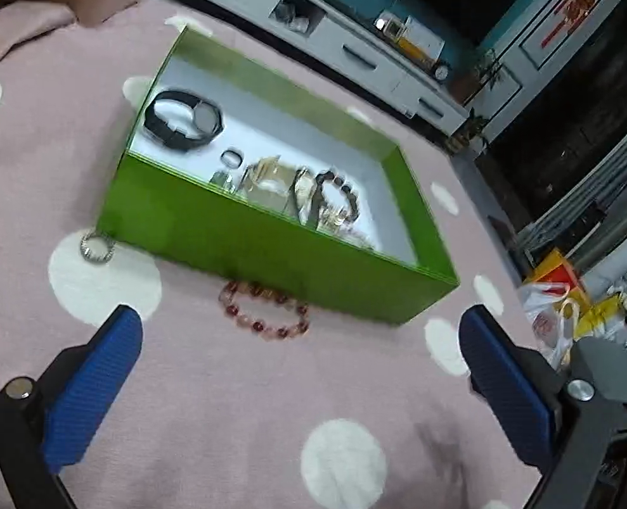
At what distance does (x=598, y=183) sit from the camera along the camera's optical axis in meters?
1.970

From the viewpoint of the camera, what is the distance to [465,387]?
1.202 feet

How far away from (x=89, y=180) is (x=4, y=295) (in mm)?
109

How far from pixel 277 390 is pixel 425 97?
7.475ft

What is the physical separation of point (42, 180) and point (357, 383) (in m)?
0.268

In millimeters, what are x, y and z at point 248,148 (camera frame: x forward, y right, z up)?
(375, -65, 105)

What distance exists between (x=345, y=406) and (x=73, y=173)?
25.3 cm

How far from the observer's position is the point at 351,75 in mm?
1962

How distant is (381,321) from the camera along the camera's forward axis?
1.133ft

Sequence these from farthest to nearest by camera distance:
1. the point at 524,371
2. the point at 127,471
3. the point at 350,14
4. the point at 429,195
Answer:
the point at 350,14 → the point at 429,195 → the point at 127,471 → the point at 524,371

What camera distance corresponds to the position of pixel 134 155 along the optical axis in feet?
0.587

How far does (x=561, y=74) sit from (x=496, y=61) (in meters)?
0.717

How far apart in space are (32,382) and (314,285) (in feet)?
0.745

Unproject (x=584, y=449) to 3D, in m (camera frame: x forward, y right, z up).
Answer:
(0.053, 0.051, -0.039)

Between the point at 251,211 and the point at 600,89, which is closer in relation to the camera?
the point at 251,211

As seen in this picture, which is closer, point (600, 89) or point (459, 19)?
point (459, 19)

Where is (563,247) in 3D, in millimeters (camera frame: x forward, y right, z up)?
(1982, 1485, -10)

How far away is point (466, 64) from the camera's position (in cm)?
227.3

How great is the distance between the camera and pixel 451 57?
2.227 metres

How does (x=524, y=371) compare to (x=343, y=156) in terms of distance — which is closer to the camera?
(x=524, y=371)

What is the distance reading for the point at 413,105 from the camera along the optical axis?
2186 mm

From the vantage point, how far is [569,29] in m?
2.078

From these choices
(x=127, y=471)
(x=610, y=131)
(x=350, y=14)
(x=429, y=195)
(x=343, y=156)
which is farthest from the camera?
(x=610, y=131)
